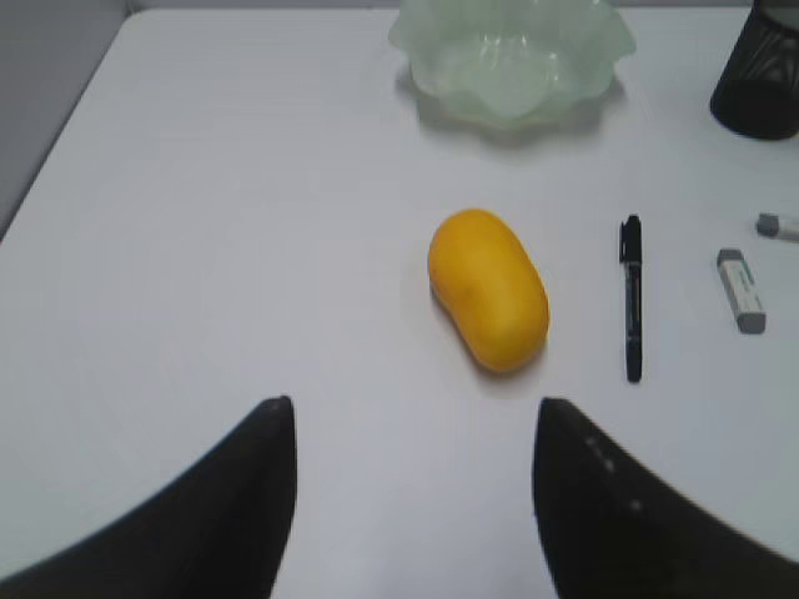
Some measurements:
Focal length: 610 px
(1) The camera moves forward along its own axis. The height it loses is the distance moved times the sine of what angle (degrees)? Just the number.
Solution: 53
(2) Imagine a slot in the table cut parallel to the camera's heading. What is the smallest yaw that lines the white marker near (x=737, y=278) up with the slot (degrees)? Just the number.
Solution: 3
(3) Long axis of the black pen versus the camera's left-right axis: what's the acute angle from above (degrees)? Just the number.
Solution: 78
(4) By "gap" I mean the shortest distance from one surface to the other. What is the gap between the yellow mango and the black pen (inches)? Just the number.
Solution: 2.3
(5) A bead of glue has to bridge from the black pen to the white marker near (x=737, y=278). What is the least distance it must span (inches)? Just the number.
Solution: 2.0
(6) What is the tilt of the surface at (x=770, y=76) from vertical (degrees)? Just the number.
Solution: 4
